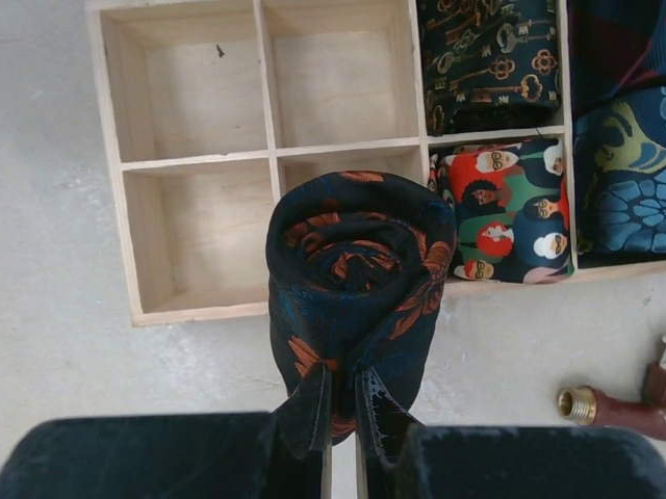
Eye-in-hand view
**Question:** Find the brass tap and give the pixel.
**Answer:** (658, 400)

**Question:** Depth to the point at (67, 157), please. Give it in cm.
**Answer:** 28 cm

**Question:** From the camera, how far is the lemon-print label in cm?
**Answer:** lemon-print label not found

